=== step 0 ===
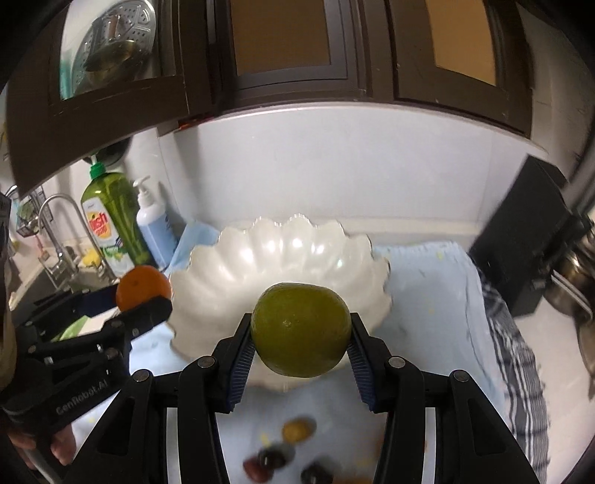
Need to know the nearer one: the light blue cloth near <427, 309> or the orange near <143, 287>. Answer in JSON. {"answer": "orange"}
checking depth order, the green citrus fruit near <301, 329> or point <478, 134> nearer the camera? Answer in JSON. {"answer": "green citrus fruit near <301, 329>"}
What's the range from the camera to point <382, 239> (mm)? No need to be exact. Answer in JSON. {"answer_mm": 381}
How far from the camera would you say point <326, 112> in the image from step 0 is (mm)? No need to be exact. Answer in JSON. {"answer_mm": 278}
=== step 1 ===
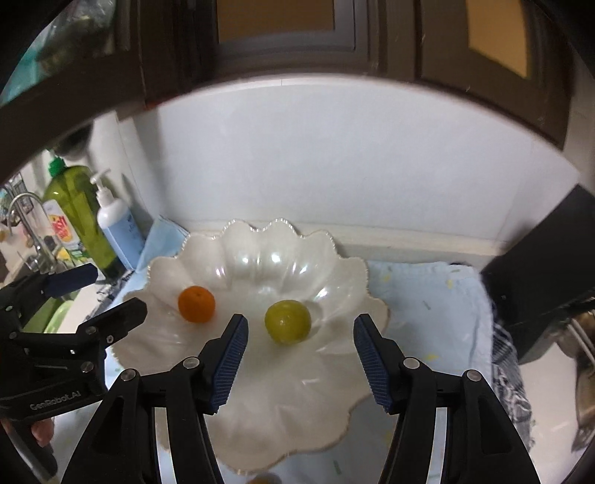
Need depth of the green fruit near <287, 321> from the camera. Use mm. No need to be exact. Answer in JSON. {"answer_mm": 215}
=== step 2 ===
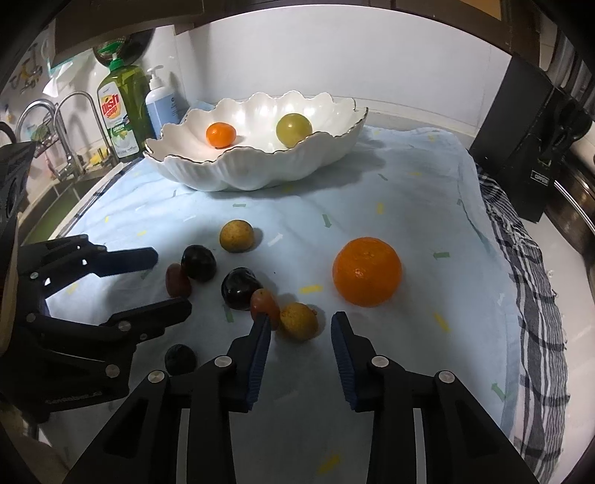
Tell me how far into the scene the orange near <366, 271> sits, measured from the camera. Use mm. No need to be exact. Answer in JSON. {"answer_mm": 127}
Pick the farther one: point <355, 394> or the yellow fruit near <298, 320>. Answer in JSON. {"answer": "yellow fruit near <298, 320>"}
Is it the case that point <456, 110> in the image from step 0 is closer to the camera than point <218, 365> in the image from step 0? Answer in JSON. {"answer": false}
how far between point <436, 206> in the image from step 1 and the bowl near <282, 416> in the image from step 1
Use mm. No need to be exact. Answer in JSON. {"answer_mm": 302}
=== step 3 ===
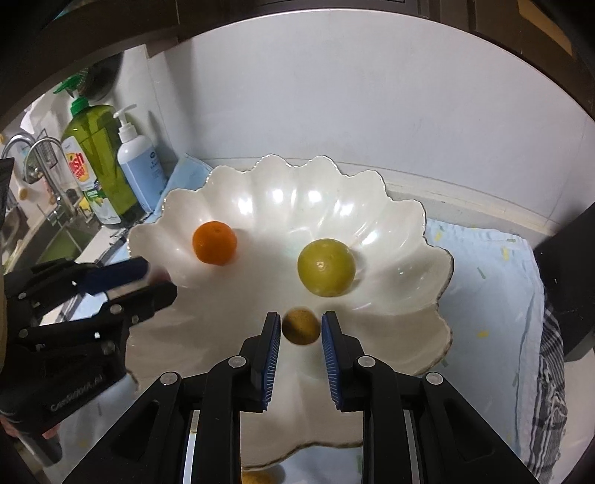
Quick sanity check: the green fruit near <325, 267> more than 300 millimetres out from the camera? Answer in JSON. {"answer": false}
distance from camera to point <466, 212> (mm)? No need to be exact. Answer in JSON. {"answer_mm": 225}
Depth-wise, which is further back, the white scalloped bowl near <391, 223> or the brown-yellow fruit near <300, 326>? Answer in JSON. {"answer": "white scalloped bowl"}
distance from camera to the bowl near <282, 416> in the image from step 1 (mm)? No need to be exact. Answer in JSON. {"answer_mm": 173}
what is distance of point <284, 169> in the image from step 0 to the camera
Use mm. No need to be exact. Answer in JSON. {"answer_mm": 340}
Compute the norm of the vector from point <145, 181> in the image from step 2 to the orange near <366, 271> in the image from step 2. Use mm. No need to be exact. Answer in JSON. {"answer_mm": 336}
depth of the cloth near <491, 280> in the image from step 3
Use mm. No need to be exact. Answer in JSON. {"answer_mm": 184}
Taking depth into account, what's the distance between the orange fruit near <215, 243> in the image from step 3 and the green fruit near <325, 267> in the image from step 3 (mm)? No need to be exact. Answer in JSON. {"answer_mm": 110}
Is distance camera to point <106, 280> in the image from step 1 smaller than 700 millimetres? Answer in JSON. {"answer": true}
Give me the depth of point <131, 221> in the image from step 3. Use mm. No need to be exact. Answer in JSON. {"answer_mm": 308}
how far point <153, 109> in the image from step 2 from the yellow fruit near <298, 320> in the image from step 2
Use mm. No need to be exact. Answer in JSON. {"answer_mm": 472}
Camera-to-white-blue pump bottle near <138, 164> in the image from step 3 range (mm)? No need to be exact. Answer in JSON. {"answer_mm": 246}
